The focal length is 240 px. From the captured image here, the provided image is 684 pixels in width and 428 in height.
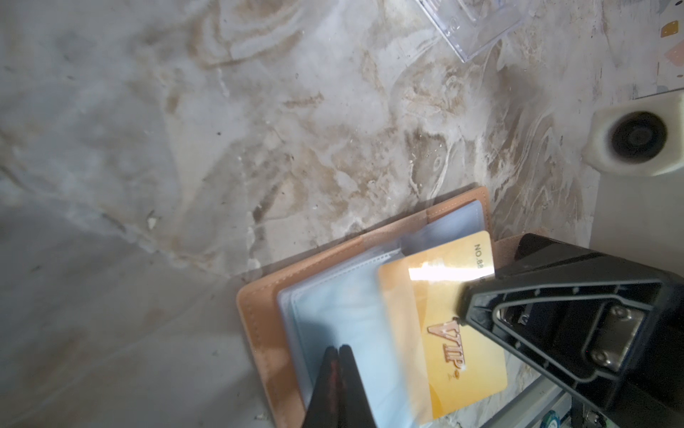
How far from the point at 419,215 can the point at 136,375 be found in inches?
5.31

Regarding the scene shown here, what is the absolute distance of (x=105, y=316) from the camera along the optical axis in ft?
0.239

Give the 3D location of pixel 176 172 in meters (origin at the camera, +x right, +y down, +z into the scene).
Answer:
(-0.054, -0.016, 0.080)

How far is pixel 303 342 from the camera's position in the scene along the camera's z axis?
0.097 m

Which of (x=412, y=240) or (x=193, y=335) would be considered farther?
(x=412, y=240)

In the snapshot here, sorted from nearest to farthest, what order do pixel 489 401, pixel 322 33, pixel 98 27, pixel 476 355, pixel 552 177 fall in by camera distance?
pixel 98 27 → pixel 322 33 → pixel 476 355 → pixel 489 401 → pixel 552 177

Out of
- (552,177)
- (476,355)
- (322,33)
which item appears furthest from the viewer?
(552,177)

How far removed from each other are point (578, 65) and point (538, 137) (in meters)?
0.107

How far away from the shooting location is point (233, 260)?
0.090 meters

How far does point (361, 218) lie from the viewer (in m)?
0.117

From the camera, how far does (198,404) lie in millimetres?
86

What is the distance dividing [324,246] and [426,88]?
10.2cm

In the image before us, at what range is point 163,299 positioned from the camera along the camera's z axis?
8.0 cm

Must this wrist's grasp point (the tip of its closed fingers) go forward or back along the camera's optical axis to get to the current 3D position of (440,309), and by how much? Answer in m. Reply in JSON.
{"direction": "forward", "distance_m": 0.024}

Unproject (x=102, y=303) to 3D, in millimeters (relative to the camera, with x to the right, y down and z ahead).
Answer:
(-71, 22, 72)

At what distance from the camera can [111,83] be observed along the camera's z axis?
0.235ft

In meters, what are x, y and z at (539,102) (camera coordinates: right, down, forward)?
(0.169, -0.096, 0.201)

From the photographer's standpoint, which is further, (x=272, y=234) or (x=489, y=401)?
(x=489, y=401)

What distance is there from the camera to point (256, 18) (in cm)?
9.0

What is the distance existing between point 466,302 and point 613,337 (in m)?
0.066

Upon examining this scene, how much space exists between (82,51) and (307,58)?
0.071 metres

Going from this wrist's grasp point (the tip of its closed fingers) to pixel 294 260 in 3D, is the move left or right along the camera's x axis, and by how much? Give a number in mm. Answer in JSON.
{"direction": "left", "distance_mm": 18}

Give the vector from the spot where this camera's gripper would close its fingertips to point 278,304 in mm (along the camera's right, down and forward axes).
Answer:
(-23, -22, 1)

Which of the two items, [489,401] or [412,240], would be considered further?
[489,401]

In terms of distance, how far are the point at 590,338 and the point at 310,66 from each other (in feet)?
0.563

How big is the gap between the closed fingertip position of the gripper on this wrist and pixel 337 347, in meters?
0.009

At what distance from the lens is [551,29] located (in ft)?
0.676
